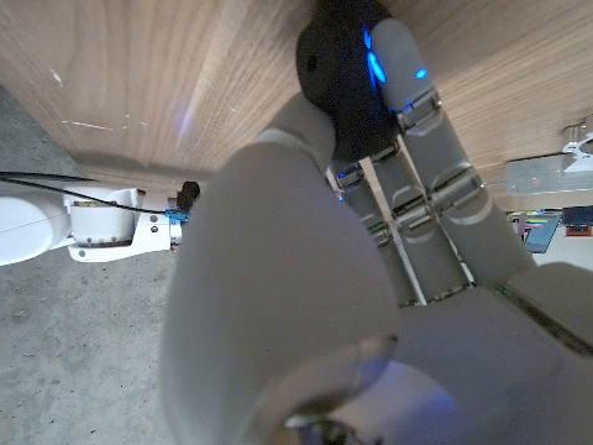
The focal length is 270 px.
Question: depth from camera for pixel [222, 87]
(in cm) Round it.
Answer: 18 cm from the camera.

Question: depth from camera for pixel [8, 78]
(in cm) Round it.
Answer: 21 cm from the camera.

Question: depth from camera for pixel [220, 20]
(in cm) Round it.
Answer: 13 cm from the camera.

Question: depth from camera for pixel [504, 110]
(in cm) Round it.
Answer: 17 cm from the camera.

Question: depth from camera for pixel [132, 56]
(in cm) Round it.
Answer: 17 cm from the camera.

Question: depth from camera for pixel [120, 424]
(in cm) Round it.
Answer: 73 cm from the camera.

